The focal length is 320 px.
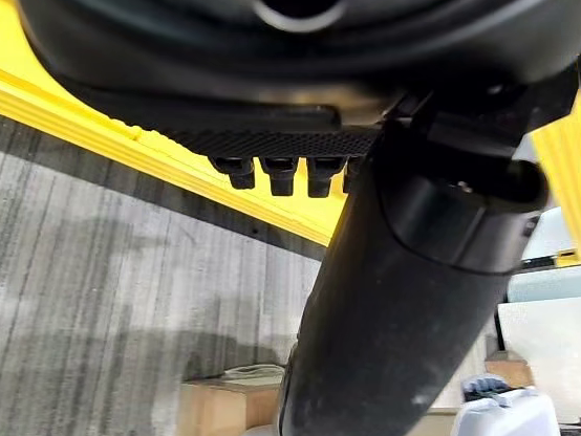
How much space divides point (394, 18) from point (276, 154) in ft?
0.17

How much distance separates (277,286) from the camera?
0.70 meters

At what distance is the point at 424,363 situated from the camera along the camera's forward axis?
0.218 ft

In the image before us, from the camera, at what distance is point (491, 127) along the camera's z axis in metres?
0.05

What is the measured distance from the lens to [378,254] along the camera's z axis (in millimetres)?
60

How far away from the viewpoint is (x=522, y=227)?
0.05 metres

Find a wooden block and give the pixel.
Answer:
(214,417)

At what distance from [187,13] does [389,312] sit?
0.201 ft

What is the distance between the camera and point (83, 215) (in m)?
0.50

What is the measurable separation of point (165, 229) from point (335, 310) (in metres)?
0.55

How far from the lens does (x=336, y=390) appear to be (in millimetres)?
75

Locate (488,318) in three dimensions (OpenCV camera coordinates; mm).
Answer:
(40, 21, 63)

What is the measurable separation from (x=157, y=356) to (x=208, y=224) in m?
0.24

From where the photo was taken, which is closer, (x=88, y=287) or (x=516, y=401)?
(x=516, y=401)

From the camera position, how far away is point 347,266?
66 millimetres

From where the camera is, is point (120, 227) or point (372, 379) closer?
point (372, 379)

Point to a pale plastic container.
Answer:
(503, 421)

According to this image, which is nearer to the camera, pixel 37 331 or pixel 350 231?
pixel 350 231

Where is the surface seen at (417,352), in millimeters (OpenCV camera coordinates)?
(27, 28, 65)
